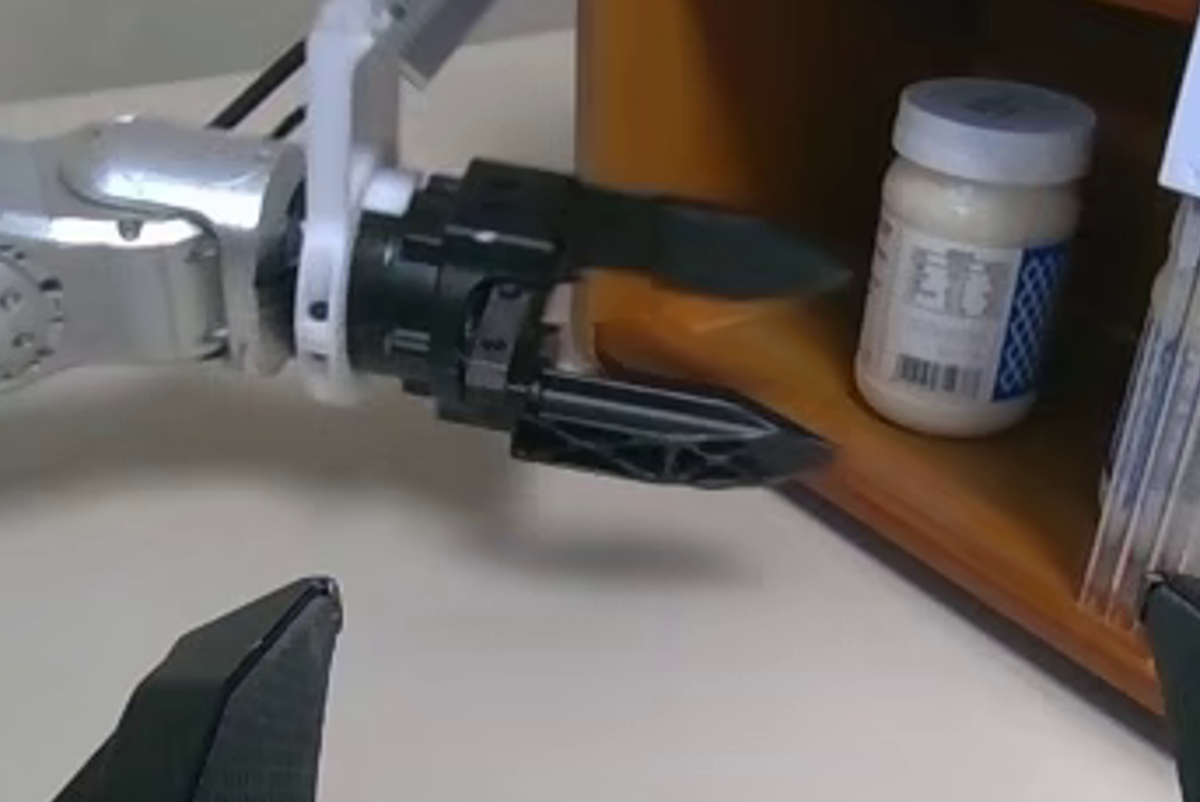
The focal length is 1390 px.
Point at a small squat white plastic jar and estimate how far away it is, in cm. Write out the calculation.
Location: (981, 187)
Endpoints: (934, 433), (1004, 83)
Size in the image = sqrt((1004 - 934)**2 + (433 - 83)**2) = 357 px
Physical size ~ 9.8 cm
Distance = focal length * physical size / size in the image = 1390 * 9.8 / 357 = 38.2 cm
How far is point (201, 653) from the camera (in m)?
0.091
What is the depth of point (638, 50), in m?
0.396
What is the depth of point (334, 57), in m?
0.296
